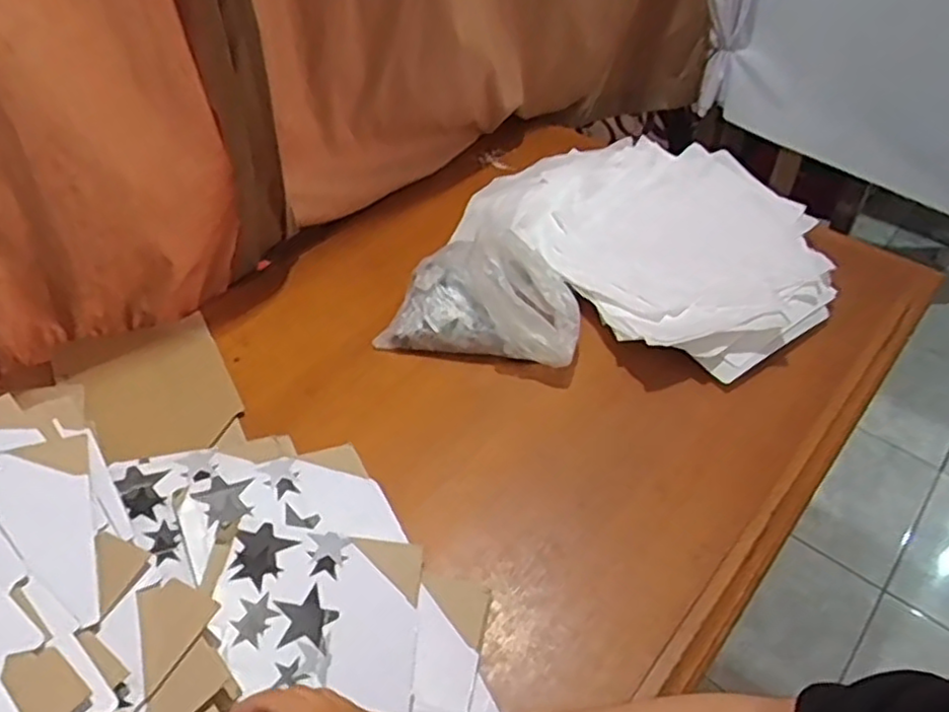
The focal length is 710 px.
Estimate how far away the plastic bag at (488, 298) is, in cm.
93.4
